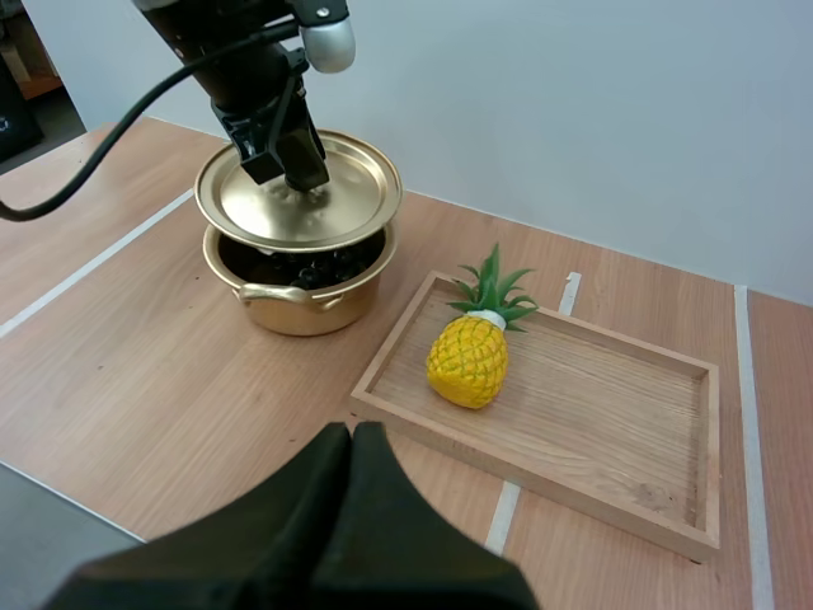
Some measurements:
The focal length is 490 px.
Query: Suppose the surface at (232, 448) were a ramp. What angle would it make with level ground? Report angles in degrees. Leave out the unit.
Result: 0
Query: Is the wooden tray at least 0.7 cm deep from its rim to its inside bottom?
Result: yes
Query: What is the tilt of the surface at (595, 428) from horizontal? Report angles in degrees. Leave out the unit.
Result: 1
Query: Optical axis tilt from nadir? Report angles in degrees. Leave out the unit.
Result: 44
